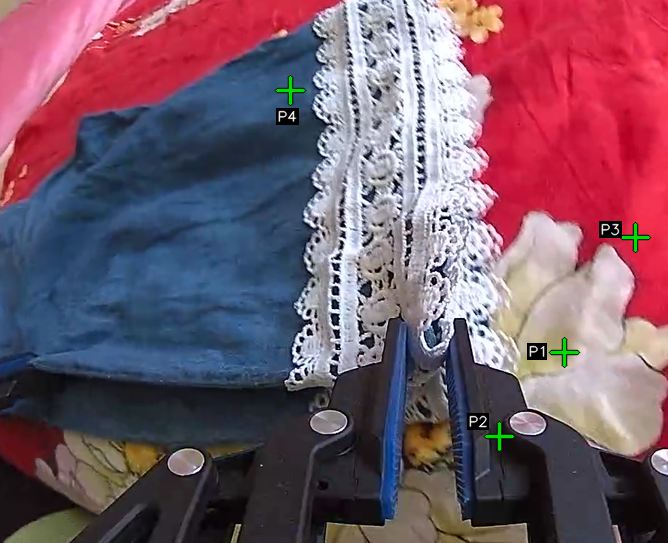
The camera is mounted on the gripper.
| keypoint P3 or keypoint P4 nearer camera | keypoint P3 |
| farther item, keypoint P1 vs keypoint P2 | keypoint P1 |
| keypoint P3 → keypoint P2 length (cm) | 9.4 |
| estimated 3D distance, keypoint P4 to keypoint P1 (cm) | 17.2 |
